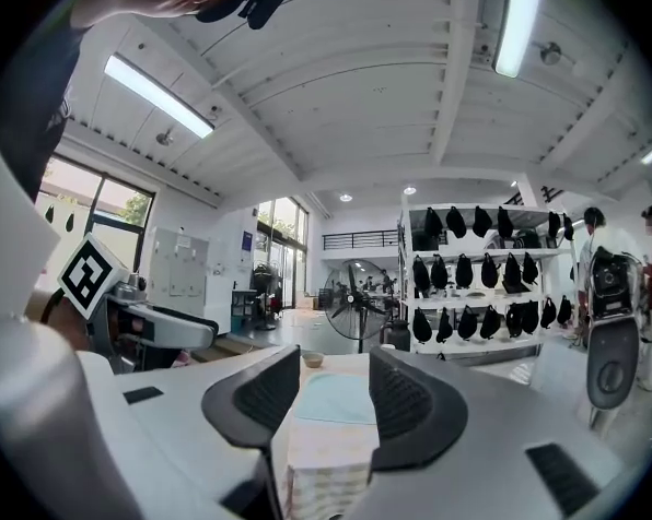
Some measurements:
The point at x=368, y=146 is how far from the camera? Answer: 187 cm
Let me know the depth of the blue wall sign seen at x=246, y=241. Answer: 386 cm
camera distance: the point at x=368, y=413 less than the point at x=279, y=245? Return a boolean. Answer: true
Taking the point at x=440, y=263 as the closer one, how much farther is the point at x=335, y=222? Answer: 674 cm
depth from camera for the point at x=231, y=225 Answer: 341 cm
Could you estimate how far the point at x=352, y=126 is from the camera? Answer: 158 cm
